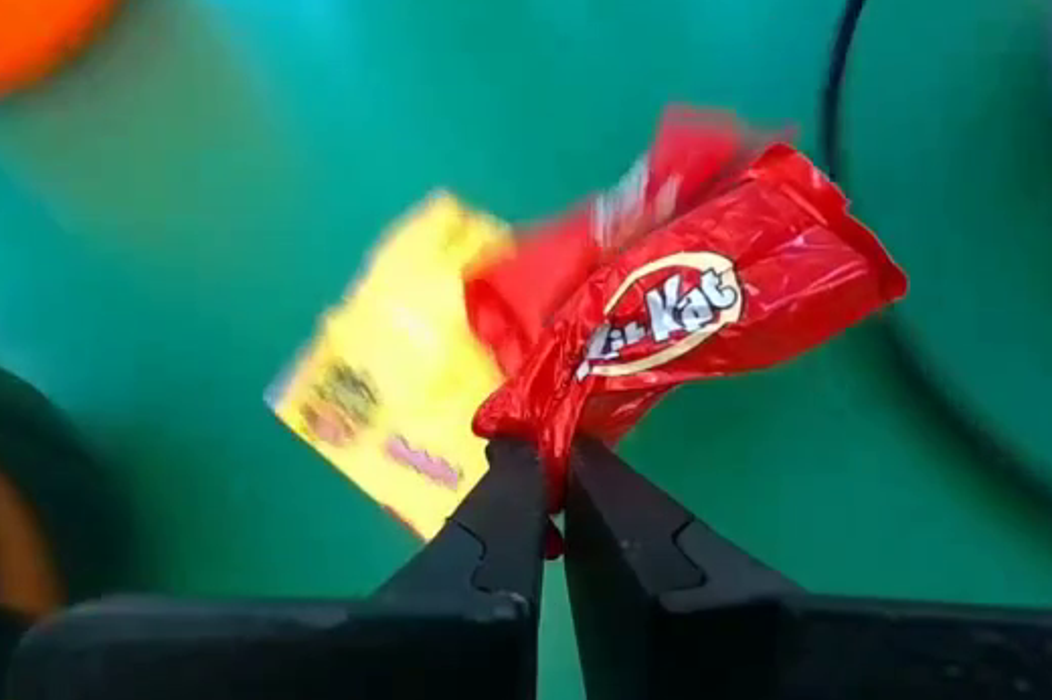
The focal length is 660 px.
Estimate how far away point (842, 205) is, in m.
0.099
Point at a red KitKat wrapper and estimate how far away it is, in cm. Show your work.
Position in the image: (743, 282)
Edge pixels: (523, 435), (846, 213)
Span in pixels = sqrt((846 - 523)^2 + (435 - 213)^2) = 392 px
Physical span: about 5.9 cm
Distance from the camera = focal length * physical span / span in pixels = 660 * 5.9 / 392 = 9.9 cm
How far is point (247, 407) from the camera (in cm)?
19.2
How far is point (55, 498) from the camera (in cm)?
16.1
